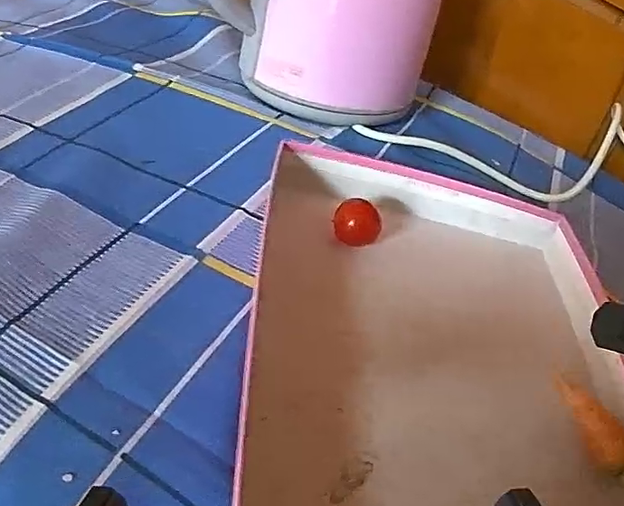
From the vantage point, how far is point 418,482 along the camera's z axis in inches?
7.75

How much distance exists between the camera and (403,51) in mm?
396

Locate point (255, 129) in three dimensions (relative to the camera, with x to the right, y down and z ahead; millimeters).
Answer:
(-39, -88, 385)

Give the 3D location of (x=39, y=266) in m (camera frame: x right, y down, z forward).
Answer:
(-0.129, 0.003, 0.242)

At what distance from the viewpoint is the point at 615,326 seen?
0.629ft

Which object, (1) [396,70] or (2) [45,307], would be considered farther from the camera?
(1) [396,70]

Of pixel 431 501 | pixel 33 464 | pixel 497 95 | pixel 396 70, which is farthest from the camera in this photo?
pixel 497 95

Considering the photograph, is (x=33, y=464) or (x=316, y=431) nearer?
(x=33, y=464)

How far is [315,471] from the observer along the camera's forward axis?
0.628 feet

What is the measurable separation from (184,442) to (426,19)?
0.345 meters

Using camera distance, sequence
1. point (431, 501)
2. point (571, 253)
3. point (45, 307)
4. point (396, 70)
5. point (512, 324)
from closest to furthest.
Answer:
point (431, 501)
point (45, 307)
point (512, 324)
point (571, 253)
point (396, 70)

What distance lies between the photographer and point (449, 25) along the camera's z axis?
1.723 feet

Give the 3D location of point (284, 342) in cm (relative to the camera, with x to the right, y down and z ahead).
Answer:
(-1.2, 3.8, 23.6)

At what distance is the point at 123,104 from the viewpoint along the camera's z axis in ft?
1.259

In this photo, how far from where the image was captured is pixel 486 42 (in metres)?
0.517

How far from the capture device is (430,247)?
316mm

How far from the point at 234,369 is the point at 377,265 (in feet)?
0.344

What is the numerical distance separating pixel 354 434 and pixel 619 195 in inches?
15.88

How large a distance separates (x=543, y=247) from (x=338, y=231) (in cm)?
14.5

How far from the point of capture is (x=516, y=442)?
0.728 ft

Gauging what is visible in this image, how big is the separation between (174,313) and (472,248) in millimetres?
182

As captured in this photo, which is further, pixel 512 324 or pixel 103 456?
pixel 512 324
